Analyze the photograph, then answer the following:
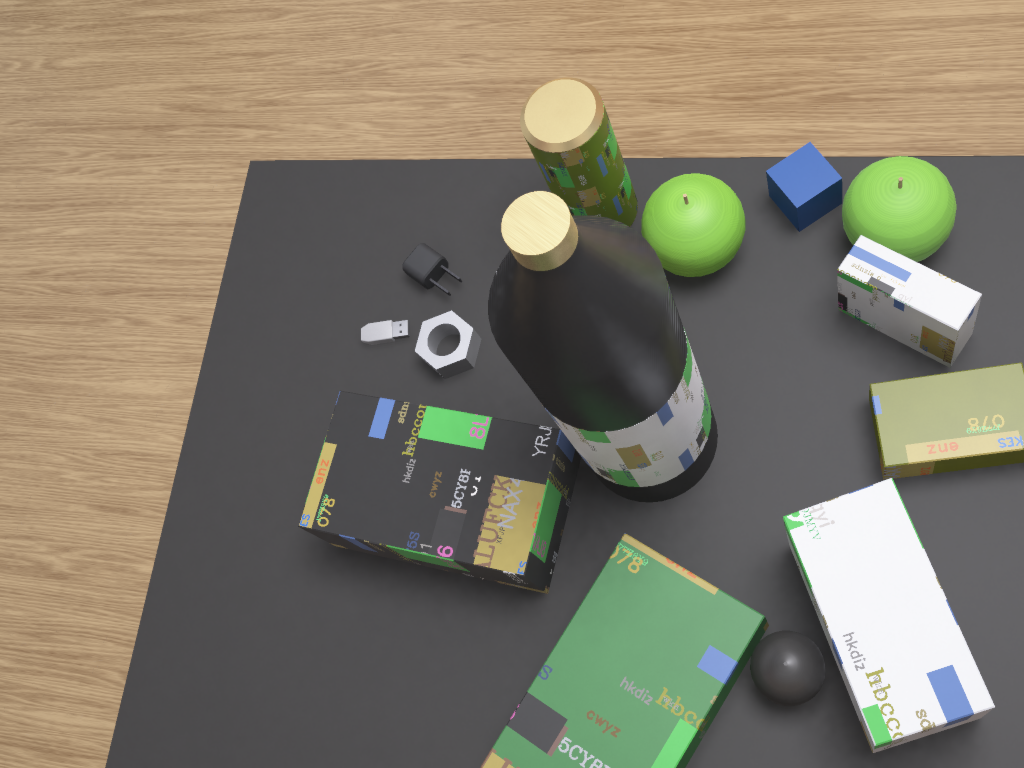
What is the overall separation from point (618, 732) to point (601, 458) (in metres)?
0.160

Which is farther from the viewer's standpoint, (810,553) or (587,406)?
(810,553)

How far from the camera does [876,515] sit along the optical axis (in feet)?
2.119

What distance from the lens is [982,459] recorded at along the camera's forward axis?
0.698 m

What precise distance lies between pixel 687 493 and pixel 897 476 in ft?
0.425

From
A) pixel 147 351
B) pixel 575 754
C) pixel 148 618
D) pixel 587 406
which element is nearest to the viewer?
pixel 587 406

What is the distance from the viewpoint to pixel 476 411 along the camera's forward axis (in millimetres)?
817

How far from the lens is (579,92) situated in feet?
2.371

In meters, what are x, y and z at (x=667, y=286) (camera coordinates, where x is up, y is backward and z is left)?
(0.047, -0.563, -0.074)

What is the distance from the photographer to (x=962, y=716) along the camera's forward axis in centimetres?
60.1

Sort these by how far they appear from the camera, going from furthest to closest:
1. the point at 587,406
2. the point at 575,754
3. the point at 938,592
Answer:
the point at 575,754 > the point at 938,592 > the point at 587,406

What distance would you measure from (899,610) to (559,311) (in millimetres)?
261

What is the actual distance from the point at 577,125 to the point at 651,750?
14.63 inches

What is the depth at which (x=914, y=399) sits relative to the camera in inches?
27.92

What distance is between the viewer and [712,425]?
737mm

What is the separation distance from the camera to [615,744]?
0.681 metres

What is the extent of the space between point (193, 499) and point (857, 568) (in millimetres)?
471

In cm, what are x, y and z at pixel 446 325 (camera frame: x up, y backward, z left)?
(4.1, -82.7, 4.6)

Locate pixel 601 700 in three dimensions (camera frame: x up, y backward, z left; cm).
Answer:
(-18.6, -69.1, -5.3)

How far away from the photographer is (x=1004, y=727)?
2.182 ft

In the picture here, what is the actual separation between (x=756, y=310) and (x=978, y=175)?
0.170 metres

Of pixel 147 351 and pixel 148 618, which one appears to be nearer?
pixel 148 618
